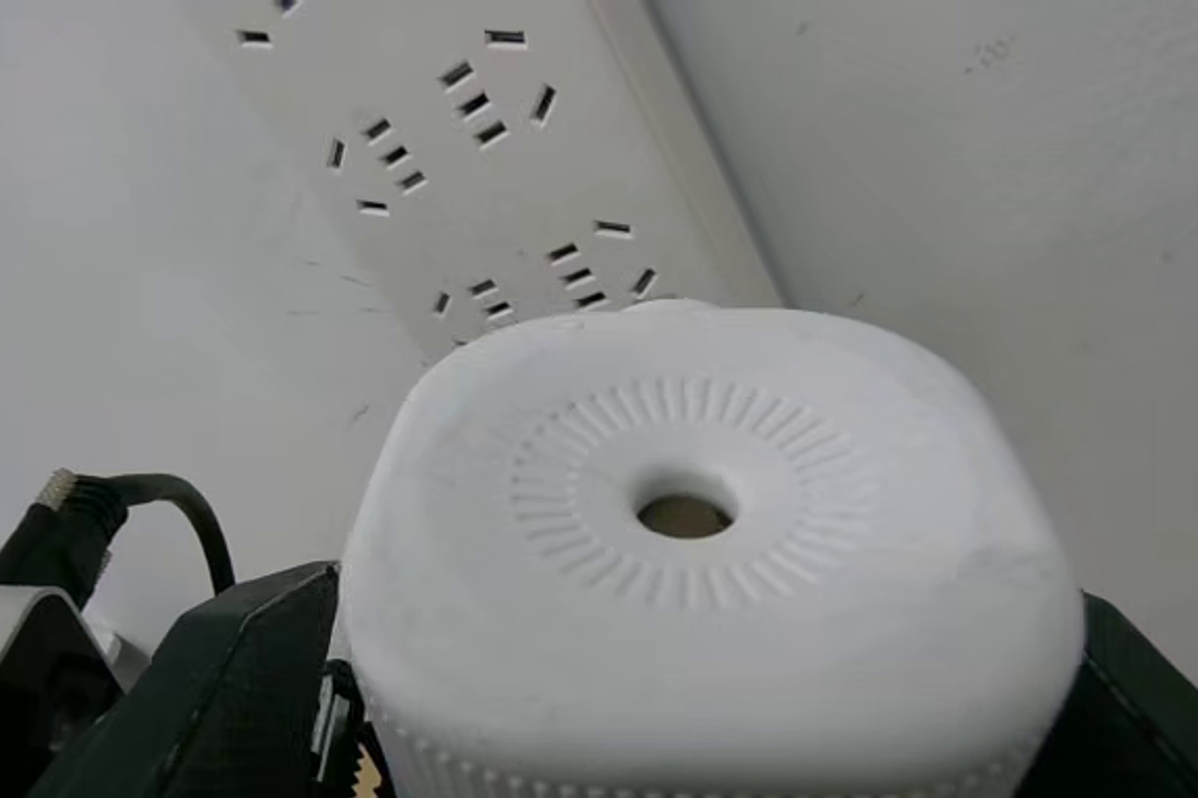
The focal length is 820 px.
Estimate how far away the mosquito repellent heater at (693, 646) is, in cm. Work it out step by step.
Physical size ≈ 5.9 cm
Endpoints: (342, 626), (1077, 669)
Apparent size = √((1077 - 342)² + (669 - 626)²) = 736 px
Depth = focal length · physical size / apparent size = 820 · 5.9 / 736 = 6.6 cm
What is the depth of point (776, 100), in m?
0.164
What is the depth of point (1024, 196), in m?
0.160
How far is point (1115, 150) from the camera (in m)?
0.147
